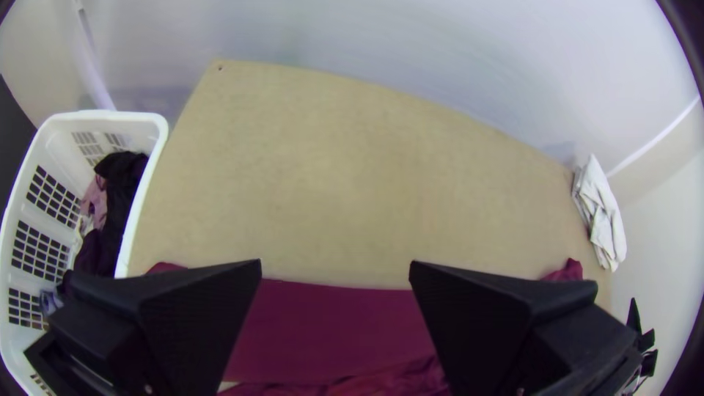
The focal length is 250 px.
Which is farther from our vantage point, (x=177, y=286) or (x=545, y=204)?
(x=545, y=204)

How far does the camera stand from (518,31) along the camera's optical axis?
30.1 cm

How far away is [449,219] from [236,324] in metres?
0.322

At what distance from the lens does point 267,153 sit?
310 mm

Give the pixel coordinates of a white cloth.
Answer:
(602,213)

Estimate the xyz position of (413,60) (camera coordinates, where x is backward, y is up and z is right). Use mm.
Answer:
(-425, 281, 157)

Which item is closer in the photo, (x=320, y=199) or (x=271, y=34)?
(x=320, y=199)

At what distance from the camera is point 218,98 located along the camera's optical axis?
327 mm

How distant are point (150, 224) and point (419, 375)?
1.155ft

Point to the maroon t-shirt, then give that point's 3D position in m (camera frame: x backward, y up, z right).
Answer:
(329, 322), at (-0.242, -0.124, -0.005)

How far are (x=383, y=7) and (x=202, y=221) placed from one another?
42.5 cm

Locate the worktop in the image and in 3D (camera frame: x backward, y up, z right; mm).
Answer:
[329, 169], at (-321, 43, -6)

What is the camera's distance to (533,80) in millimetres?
393

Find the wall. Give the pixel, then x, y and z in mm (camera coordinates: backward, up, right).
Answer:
(380, 32), at (-376, 307, 84)

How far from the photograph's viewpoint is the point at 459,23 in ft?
1.071

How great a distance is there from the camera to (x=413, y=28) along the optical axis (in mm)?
359

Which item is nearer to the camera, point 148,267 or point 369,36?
point 148,267

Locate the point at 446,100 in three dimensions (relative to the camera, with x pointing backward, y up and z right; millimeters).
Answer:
(-508, 237, 257)

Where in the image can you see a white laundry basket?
[87, 115]

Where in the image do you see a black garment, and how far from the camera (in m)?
(121,172), 0.340 m

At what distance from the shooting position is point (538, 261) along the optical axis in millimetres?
352

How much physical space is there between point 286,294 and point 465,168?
33.8 cm

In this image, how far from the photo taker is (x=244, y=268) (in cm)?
9.1
